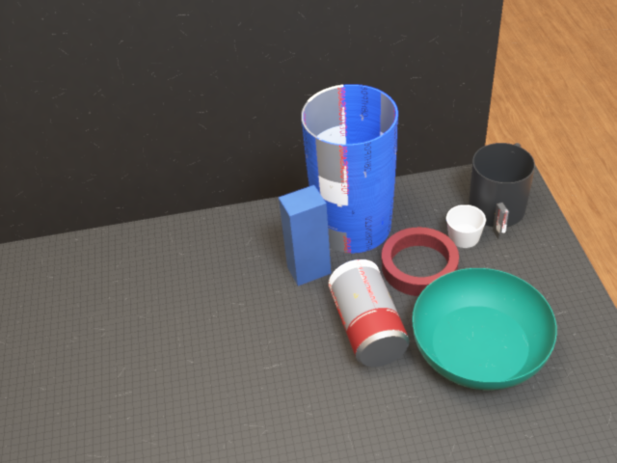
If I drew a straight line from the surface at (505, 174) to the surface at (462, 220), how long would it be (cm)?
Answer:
9.9 cm.
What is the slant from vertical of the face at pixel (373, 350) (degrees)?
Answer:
0°.
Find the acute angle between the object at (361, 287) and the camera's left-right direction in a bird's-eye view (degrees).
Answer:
75°.
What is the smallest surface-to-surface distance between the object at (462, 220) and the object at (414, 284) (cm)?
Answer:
0.9 cm.
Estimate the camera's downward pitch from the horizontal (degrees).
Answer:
47°.
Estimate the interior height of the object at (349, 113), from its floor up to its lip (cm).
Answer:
19.3 cm.
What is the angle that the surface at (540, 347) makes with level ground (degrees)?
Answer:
46°.
